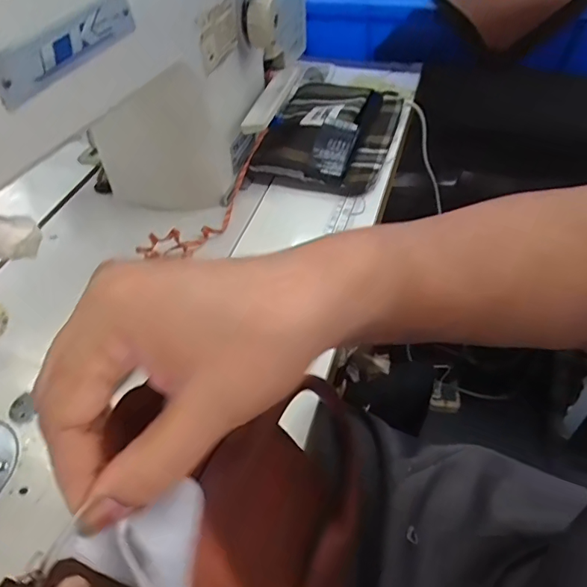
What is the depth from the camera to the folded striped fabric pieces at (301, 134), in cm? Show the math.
Edges: (268, 129), (389, 150)
Real size across the view ~ 12.9 cm
Apparent size = sqrt((389 - 268)**2 + (150 - 129)**2) = 123 px
Focal length ~ 490 px
Depth = focal length * real size / apparent size = 490 * 12.9 / 123 = 51.4 cm
